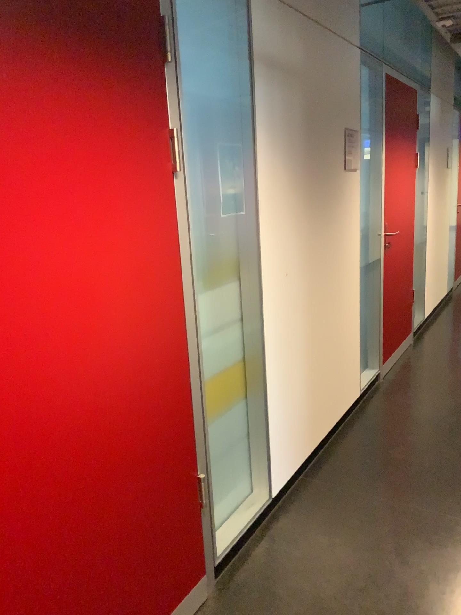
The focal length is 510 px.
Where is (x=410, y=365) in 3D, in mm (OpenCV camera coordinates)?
(1424, 506, 4012)

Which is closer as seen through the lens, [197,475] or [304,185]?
[197,475]

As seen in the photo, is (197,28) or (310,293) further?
(310,293)

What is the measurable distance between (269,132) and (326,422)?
165 centimetres

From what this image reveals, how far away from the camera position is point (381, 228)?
11.3 ft

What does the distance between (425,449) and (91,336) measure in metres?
2.12

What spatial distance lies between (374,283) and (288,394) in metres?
1.38

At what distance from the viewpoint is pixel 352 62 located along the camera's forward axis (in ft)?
9.17

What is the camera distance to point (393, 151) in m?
3.63

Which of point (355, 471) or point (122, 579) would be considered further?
point (355, 471)

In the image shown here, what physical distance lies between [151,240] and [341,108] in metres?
1.69

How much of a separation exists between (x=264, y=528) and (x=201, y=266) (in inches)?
46.5

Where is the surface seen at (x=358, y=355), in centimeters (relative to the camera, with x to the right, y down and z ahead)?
(81, 35, 323)

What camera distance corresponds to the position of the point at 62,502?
4.11 feet

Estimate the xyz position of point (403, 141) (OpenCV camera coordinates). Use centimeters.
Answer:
(129, -118, 380)

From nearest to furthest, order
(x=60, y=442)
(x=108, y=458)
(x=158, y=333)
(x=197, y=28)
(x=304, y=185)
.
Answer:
1. (x=60, y=442)
2. (x=108, y=458)
3. (x=158, y=333)
4. (x=197, y=28)
5. (x=304, y=185)

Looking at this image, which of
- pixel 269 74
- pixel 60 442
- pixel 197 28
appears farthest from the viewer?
pixel 269 74

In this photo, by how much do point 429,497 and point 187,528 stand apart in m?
1.21

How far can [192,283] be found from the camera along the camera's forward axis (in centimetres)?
176

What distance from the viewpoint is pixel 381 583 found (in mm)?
1864

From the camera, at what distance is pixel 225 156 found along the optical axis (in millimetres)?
1941

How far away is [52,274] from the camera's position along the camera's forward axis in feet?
3.89

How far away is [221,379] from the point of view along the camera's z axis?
2.10 meters
